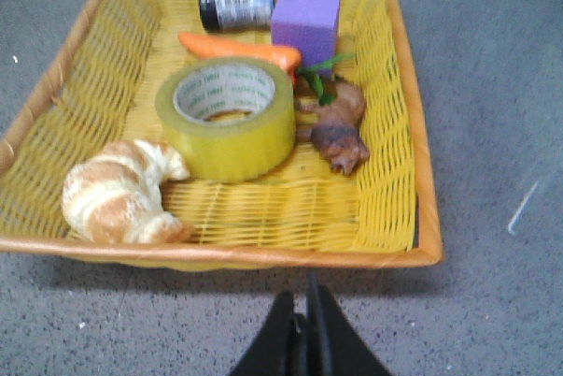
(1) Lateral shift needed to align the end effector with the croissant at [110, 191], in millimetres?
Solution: 123 millimetres to the left
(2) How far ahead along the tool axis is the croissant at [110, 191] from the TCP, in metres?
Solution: around 0.180 metres
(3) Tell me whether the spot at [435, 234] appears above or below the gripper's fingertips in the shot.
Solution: above
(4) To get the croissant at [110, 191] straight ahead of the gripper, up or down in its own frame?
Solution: down
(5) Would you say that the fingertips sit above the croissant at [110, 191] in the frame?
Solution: no
